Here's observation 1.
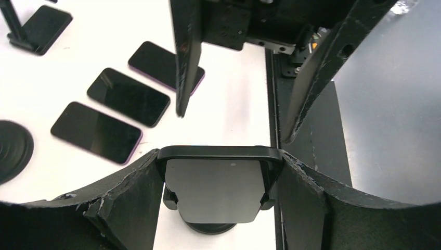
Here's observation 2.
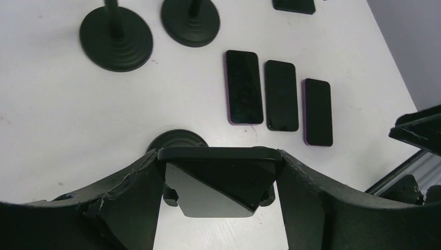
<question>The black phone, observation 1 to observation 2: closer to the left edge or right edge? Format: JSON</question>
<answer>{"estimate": "right edge"}</answer>
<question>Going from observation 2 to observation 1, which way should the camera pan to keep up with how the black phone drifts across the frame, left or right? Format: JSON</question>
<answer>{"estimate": "left"}</answer>
